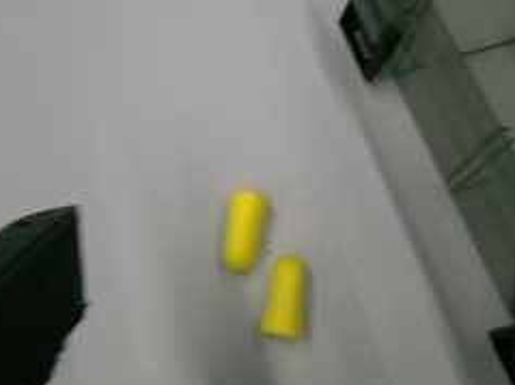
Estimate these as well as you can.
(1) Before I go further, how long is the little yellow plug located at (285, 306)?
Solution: 23 mm
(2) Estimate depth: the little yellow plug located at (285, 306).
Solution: 136 mm
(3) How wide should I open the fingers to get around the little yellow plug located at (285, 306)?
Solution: 11 mm
